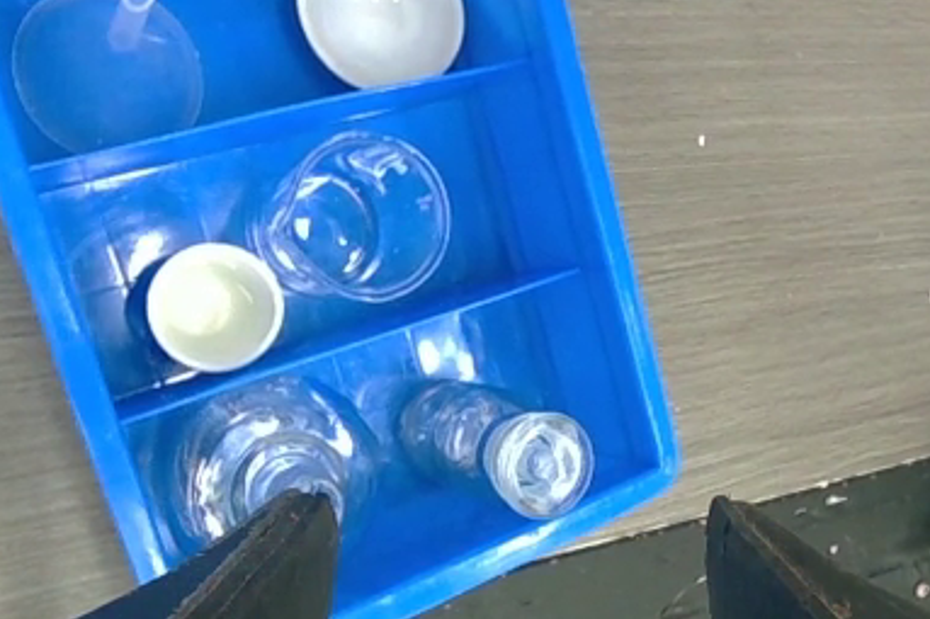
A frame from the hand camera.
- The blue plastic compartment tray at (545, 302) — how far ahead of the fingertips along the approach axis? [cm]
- 20.3cm
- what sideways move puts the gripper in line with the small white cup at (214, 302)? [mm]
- left: 109mm
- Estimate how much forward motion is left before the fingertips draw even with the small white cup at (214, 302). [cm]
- 15.6cm
